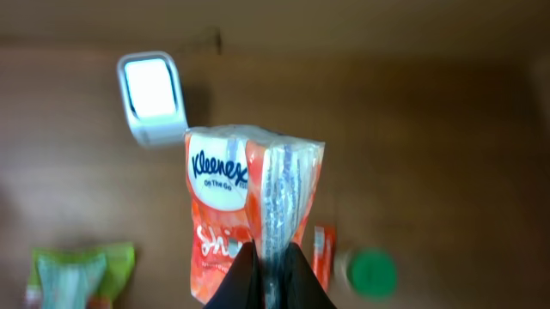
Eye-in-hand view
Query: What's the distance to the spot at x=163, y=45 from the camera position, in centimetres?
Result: Its depth is about 53.9 centimetres.
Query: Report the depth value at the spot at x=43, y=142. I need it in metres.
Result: About 0.463 metres.
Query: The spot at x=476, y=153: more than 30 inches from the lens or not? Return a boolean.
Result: false
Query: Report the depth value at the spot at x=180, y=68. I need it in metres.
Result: The depth is 0.530 metres.
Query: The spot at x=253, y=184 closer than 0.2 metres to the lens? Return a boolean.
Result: true
